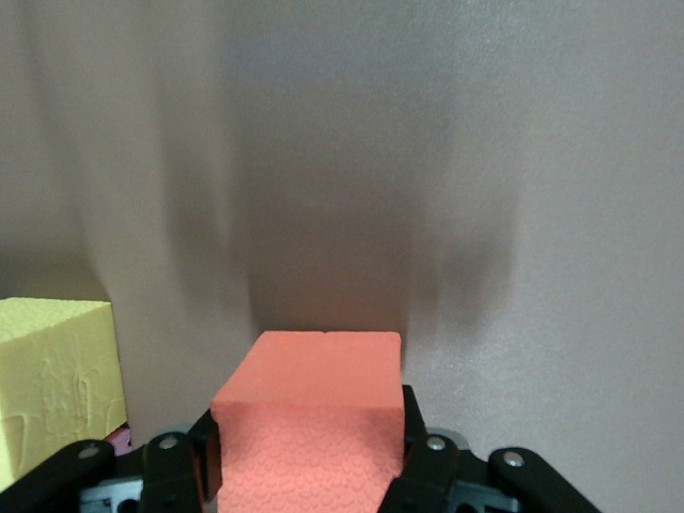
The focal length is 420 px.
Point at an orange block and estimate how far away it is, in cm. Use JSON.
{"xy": [307, 414], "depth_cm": 12.0}
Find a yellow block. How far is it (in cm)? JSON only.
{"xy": [60, 373], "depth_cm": 17.4}
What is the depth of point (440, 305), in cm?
17.1
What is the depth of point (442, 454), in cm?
11.0
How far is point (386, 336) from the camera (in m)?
0.173
